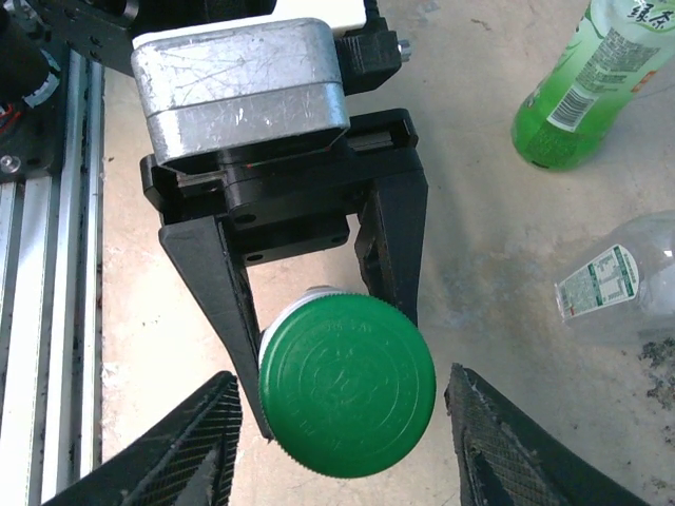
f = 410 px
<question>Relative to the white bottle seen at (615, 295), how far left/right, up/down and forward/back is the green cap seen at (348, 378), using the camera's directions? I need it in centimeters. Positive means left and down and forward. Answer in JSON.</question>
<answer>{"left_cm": 16, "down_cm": 0, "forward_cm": -14}</answer>
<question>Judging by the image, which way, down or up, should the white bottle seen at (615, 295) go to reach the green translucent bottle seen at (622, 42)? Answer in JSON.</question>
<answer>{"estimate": "up"}</answer>
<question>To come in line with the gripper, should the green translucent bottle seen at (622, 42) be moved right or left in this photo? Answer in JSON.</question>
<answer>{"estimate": "left"}</answer>
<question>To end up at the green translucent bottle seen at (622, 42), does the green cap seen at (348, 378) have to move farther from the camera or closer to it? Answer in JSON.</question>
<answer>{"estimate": "farther"}</answer>
